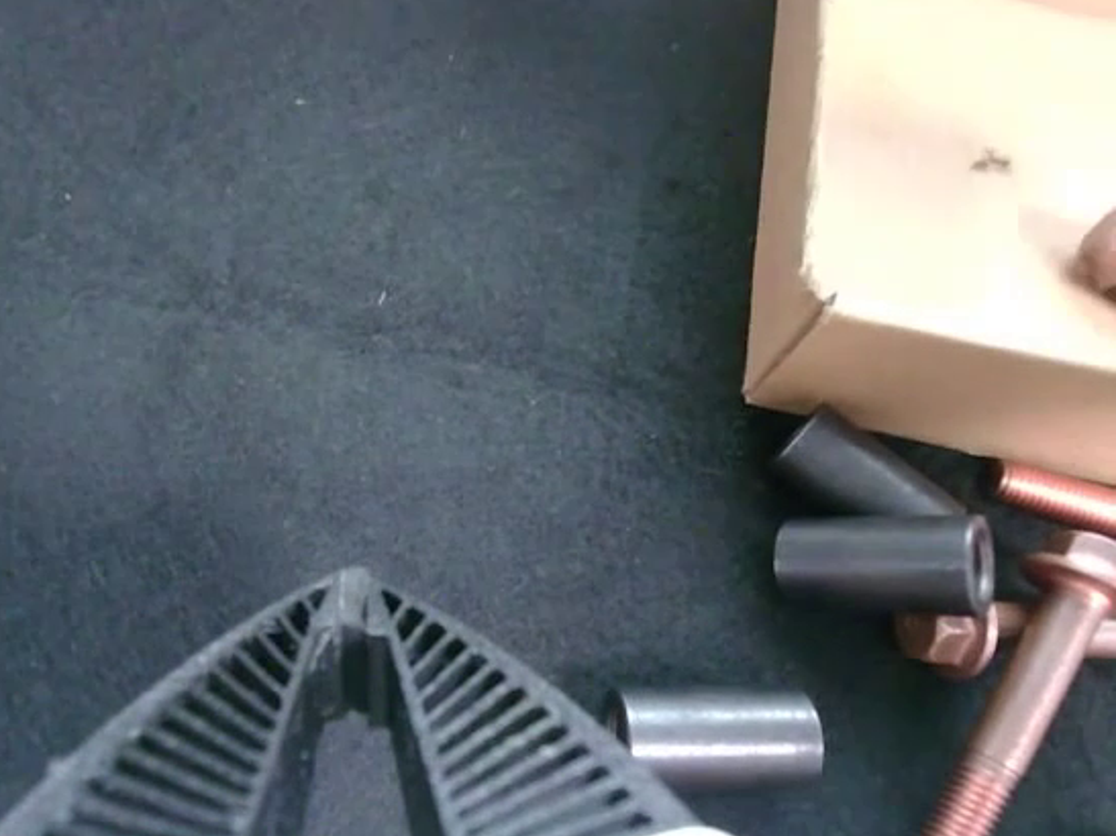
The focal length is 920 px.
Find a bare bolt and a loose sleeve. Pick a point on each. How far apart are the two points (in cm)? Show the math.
Bare bolt: at (1004, 757), depth ≈ 17.2 cm
Loose sleeve: at (713, 735), depth ≈ 17.5 cm
Gap across the image ≈ 5.3 cm
Depth gap = 17.5 - 17.2 = 0.3 cm
Straight-line distance = sqrt(gap across the image^2 + depth gap^2) = sqrt(5.3^2 + 0.3^2) = 5.3 cm
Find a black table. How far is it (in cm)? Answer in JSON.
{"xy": [221, 280], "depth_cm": 22.9}
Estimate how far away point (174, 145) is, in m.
0.249
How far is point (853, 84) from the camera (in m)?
0.244
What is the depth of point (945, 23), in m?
0.259
